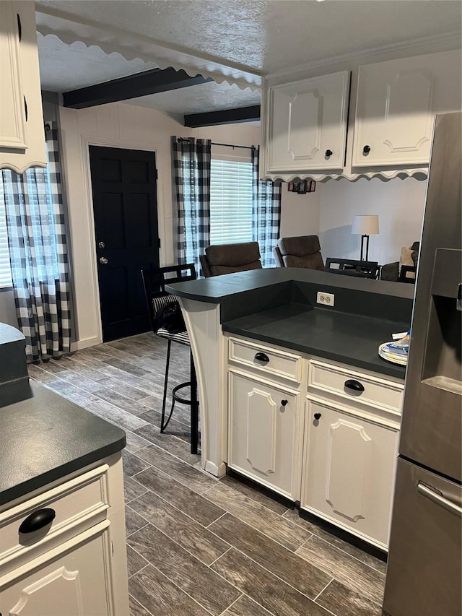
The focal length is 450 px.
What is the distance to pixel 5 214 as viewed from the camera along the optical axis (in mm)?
4004

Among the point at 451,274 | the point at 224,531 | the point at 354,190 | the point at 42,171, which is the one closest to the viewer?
the point at 451,274

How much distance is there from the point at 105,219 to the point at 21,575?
4.01 m

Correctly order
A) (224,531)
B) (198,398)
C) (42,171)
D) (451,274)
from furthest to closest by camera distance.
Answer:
1. (42,171)
2. (198,398)
3. (224,531)
4. (451,274)

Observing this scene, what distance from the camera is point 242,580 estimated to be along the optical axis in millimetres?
1874

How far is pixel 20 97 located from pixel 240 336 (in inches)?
54.5

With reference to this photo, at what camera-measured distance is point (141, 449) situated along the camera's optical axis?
284 cm

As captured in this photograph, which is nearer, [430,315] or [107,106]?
[430,315]

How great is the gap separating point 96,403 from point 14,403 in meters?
2.08

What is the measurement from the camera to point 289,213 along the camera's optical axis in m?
6.86

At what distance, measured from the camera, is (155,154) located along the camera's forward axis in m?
5.03

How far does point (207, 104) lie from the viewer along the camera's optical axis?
4.62 meters

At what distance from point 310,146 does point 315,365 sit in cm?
120

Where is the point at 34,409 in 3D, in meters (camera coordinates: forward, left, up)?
(1.43, 0.62, -0.32)

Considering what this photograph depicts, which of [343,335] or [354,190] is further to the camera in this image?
[354,190]

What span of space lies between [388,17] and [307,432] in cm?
178

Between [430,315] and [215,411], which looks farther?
[215,411]

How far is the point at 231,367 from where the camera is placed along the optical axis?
2367 mm

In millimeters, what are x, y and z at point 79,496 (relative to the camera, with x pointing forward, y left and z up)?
(1216, 407, -507)

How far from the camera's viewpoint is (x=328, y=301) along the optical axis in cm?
262

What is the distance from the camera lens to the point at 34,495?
3.66ft

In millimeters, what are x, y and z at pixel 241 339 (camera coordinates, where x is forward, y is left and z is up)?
(2277, -53, -157)

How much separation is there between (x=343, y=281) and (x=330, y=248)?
15.7 ft
